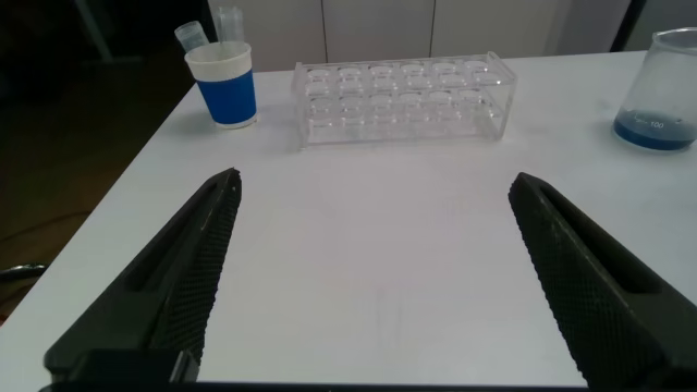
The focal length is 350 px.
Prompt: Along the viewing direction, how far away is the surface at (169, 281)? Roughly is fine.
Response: ~75 mm.

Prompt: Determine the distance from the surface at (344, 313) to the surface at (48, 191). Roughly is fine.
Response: ~2019 mm.

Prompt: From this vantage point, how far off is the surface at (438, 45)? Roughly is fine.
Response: ~1304 mm.

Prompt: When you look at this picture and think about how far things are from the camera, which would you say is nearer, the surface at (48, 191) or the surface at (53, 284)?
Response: The surface at (53, 284).

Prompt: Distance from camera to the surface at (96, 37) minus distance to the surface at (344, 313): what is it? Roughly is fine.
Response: ~2798 mm.

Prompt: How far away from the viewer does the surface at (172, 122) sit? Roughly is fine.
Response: ~485 mm.

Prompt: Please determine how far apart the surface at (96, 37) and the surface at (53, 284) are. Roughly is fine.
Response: ~3662 mm.

